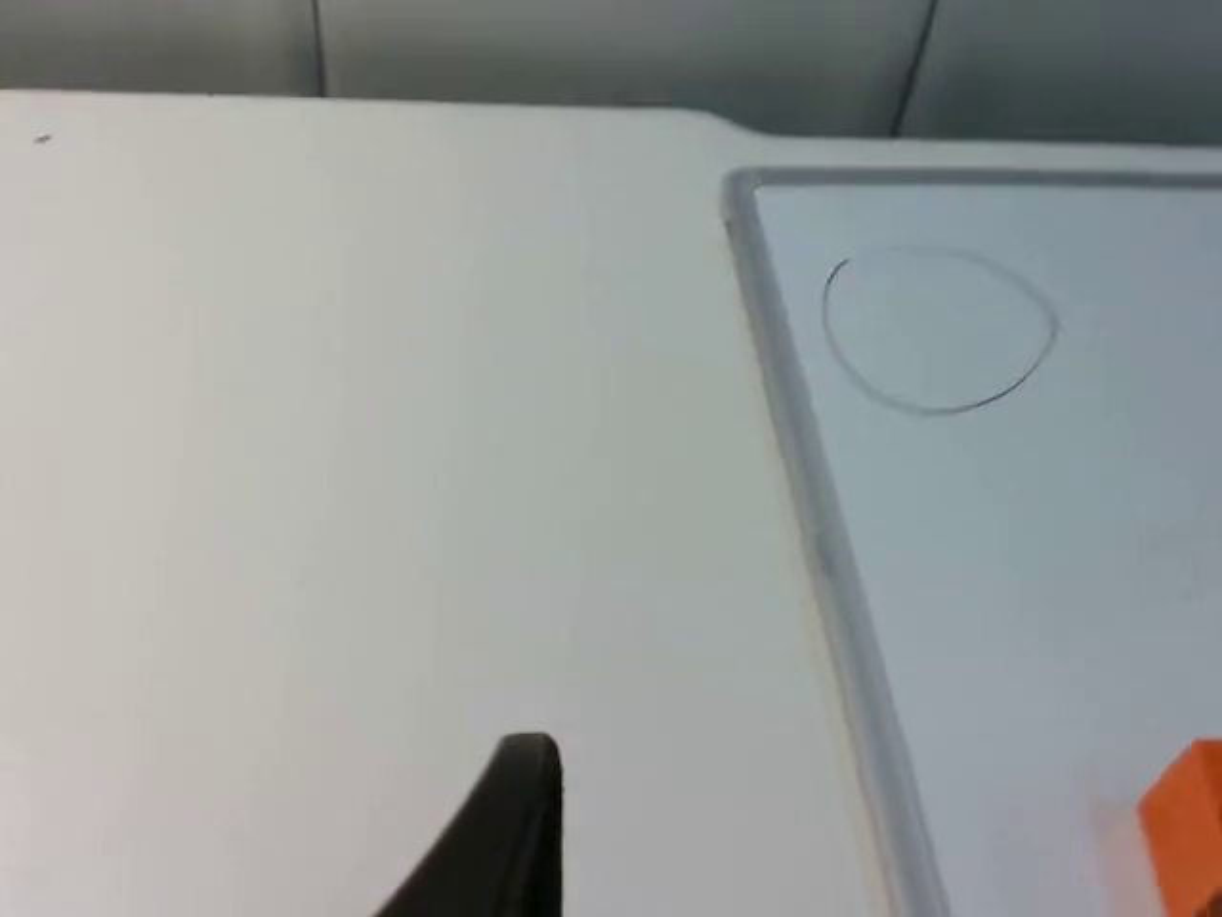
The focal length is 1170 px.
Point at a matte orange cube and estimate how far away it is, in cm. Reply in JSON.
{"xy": [1180, 807], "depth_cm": 41.5}
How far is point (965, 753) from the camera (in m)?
0.457
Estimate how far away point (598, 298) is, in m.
0.633
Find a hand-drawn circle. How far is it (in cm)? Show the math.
Position in the image: (936, 329)
Endpoints: (823, 330), (1058, 330)
Apparent span = 1058 - 823 = 235 px
Actual span ≈ 12.8 cm
Depth = focal length * actual span / apparent span = 1170 * 12.8 / 235 = 63.7 cm
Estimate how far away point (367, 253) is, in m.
0.644
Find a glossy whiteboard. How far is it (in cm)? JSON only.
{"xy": [990, 348], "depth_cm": 62.0}
